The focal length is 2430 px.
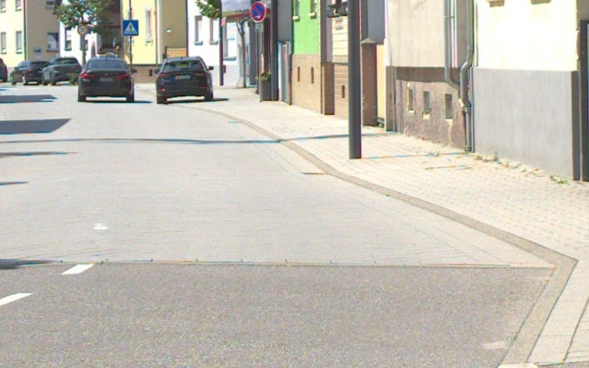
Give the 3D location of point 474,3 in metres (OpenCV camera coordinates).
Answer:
(2.51, -2.50, 33.84)

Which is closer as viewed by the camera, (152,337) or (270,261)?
(152,337)

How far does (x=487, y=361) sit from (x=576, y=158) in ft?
50.0

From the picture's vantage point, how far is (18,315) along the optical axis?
1355 centimetres

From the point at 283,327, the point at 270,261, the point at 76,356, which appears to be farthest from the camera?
the point at 270,261

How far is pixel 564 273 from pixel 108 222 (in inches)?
217

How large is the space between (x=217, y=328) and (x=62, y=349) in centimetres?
100

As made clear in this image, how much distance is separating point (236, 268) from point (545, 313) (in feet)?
8.38

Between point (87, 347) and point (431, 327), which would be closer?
point (87, 347)

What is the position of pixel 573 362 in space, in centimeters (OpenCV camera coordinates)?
(134, 85, 1175)

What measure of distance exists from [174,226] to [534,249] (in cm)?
321

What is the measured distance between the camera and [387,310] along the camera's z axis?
14.0m

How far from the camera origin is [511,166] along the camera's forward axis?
28697mm

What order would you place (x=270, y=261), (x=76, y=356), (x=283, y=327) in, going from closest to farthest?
(x=76, y=356) < (x=283, y=327) < (x=270, y=261)

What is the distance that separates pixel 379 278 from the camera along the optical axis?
1548 centimetres

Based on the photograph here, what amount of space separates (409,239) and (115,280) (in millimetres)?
3871

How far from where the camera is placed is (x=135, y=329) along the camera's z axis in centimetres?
1297

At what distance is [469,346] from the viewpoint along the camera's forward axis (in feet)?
41.5

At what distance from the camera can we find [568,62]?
1090 inches

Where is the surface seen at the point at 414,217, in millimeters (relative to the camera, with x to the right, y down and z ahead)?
(1057, 287, 21464)

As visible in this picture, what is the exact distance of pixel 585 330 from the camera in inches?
507

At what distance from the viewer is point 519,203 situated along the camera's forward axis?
73.6 ft

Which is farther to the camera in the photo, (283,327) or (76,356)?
(283,327)
